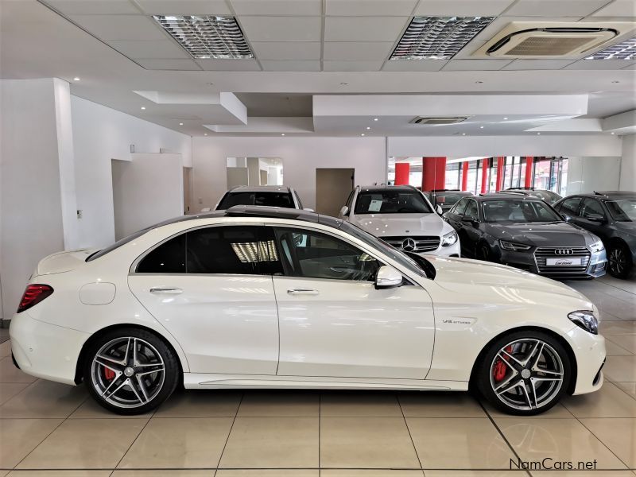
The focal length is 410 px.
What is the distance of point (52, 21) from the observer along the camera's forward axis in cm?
377

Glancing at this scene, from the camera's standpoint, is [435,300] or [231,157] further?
[231,157]

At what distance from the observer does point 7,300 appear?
5.32m

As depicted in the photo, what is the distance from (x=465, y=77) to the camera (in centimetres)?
622

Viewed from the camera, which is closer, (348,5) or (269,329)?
(269,329)

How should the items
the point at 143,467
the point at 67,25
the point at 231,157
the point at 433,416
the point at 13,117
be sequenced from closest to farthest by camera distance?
the point at 143,467
the point at 433,416
the point at 67,25
the point at 13,117
the point at 231,157

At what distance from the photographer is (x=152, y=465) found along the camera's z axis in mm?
2512

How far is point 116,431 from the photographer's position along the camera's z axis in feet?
9.37

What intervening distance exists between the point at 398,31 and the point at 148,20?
2.41m

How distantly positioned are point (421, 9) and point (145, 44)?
292 cm

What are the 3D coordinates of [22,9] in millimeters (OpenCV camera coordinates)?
(-2477, -1924, 3477)

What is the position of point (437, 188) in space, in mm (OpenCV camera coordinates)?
(4849, -2014, 16797)

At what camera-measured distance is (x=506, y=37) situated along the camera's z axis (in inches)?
170

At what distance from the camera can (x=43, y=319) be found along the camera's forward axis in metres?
2.91

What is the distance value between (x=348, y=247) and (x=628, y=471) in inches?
85.7

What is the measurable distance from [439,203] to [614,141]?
7755 millimetres

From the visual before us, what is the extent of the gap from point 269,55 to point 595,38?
3.50 m

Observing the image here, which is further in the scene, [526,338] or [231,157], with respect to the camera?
[231,157]

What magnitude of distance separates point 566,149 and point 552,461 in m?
16.1

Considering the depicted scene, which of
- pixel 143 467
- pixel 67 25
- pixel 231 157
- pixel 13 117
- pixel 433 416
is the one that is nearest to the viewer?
pixel 143 467

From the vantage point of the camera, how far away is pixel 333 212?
16859 mm

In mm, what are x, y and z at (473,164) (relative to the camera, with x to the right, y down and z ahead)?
(6146, -2939, 16391)

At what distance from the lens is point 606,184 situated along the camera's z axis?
1599cm
